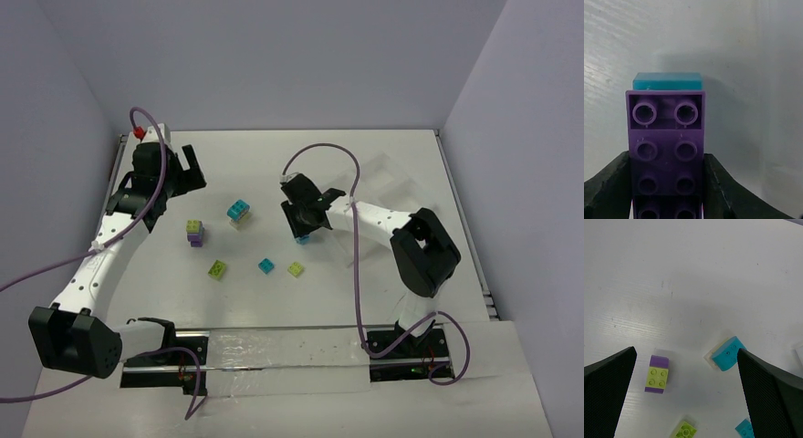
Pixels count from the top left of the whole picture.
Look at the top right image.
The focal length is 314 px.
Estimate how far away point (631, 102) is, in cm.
13.1
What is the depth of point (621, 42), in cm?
17.3
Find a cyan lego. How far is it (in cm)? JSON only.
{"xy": [667, 80], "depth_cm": 13.6}
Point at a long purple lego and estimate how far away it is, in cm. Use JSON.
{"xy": [665, 146], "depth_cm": 13.5}
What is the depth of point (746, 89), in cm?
18.0
